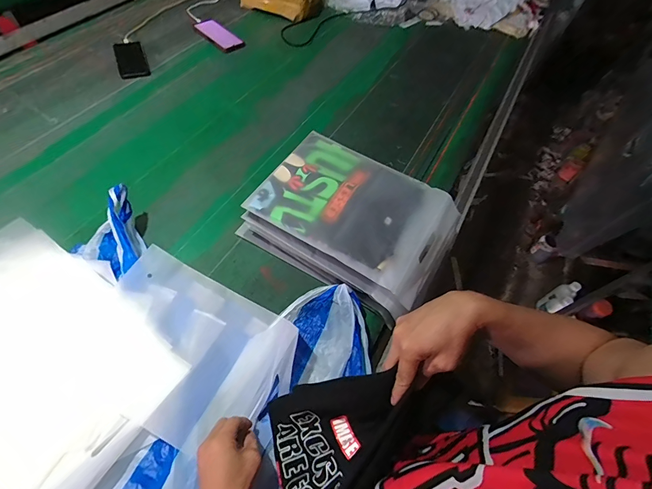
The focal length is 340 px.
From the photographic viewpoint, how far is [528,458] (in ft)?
0.874

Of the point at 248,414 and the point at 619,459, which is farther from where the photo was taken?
the point at 248,414

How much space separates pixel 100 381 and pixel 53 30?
106.5 cm

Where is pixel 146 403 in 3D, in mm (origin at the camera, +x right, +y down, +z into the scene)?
(-271, 239, 519)

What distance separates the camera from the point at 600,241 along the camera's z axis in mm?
1166

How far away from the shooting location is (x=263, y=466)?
514mm

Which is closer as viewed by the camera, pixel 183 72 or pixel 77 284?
pixel 77 284

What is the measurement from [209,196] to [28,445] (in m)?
0.504

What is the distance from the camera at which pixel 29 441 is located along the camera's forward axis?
0.502 m

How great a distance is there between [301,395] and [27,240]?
1.966 ft

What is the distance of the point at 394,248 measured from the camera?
1.936ft

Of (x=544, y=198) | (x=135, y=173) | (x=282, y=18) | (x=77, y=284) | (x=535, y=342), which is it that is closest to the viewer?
(x=535, y=342)

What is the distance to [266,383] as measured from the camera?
0.574 meters

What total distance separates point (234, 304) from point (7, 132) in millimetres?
712

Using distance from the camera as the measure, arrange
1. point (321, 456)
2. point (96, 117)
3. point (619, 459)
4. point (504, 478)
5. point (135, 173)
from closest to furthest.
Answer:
point (619, 459)
point (504, 478)
point (321, 456)
point (135, 173)
point (96, 117)

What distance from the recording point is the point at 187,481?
0.489 m

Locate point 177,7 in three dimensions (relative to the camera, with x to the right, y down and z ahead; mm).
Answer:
(-501, -799, 1160)

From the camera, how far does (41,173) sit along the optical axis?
76.0 centimetres

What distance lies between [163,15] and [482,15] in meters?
1.115

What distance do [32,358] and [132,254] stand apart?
0.224 m

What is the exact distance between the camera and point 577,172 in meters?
2.148

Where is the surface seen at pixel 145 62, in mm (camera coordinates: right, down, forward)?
(-519, -523, 991)

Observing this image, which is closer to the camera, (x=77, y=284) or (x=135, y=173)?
(x=77, y=284)
